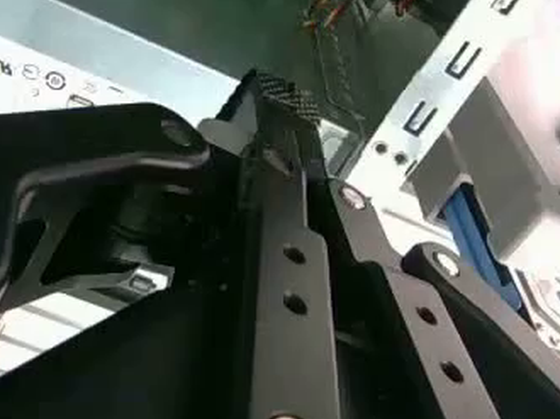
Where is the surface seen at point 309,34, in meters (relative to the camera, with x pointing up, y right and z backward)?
(0.071, 0.012, -0.272)

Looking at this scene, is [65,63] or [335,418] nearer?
[335,418]

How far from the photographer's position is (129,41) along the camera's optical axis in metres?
0.203

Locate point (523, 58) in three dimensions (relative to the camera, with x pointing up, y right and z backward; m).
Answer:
(0.083, 0.133, -0.374)

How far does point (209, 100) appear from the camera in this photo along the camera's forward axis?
217mm

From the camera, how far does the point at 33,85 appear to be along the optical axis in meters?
0.211

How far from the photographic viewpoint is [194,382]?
0.077 m

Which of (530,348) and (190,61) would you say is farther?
(190,61)

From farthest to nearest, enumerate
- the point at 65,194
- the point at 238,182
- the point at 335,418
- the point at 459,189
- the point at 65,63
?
the point at 459,189 → the point at 65,63 → the point at 238,182 → the point at 65,194 → the point at 335,418

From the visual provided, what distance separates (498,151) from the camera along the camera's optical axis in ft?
1.031

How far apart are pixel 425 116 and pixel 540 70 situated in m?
0.205

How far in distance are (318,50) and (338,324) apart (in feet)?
0.566

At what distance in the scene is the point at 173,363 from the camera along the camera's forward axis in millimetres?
78

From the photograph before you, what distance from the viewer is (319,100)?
229mm

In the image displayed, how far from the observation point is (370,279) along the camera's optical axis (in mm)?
104

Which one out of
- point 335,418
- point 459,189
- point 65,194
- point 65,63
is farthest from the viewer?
point 459,189

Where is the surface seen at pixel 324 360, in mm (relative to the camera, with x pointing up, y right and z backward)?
(-17, 5, -79)

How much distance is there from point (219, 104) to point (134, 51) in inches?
1.27

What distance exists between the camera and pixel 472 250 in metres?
0.353

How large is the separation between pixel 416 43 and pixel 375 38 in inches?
1.21

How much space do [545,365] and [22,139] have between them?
0.272 ft

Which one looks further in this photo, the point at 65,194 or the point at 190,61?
the point at 190,61
